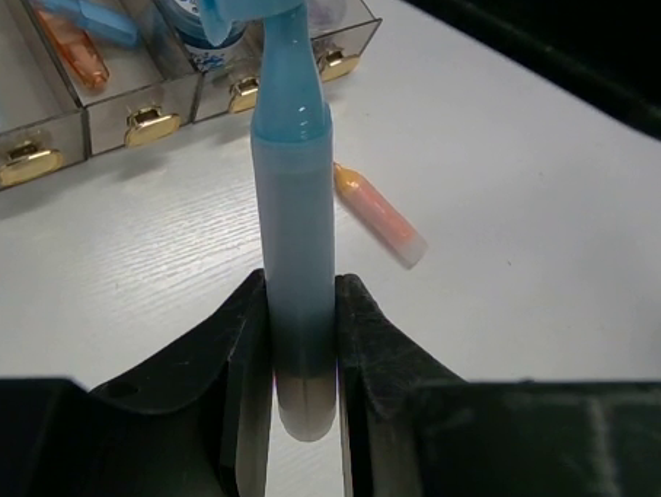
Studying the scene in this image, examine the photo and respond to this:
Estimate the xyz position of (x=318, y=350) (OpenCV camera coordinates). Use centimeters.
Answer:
(-0.3, 2.1, 11.9)

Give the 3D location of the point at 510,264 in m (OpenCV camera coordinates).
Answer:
(0.151, 0.013, 0.480)

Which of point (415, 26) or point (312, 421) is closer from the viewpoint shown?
point (312, 421)

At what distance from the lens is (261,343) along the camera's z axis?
0.317ft

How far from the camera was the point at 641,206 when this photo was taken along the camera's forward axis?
55.9cm

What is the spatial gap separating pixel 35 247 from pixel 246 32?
0.215 m

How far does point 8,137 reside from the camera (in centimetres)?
31.6

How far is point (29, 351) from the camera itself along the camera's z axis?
1.116ft

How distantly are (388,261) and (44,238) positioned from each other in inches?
9.52

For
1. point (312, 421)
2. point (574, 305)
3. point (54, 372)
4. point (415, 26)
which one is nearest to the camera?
point (312, 421)

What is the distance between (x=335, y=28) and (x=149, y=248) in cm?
22.0

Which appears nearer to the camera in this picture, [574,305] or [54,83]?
[54,83]

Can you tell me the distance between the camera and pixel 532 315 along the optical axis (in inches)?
18.51

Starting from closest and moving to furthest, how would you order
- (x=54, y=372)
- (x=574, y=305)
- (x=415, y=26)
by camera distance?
(x=54, y=372)
(x=574, y=305)
(x=415, y=26)

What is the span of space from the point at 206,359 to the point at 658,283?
0.550 m

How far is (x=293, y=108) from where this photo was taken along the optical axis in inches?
3.61

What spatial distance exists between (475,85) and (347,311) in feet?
1.570

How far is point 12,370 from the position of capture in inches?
13.14

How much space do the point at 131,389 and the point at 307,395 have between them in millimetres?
50

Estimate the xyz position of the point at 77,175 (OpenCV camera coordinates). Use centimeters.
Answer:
(-17.2, -5.0, 38.5)

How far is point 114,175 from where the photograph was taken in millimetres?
393

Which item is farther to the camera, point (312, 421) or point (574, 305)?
point (574, 305)

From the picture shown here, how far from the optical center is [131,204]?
0.390 metres
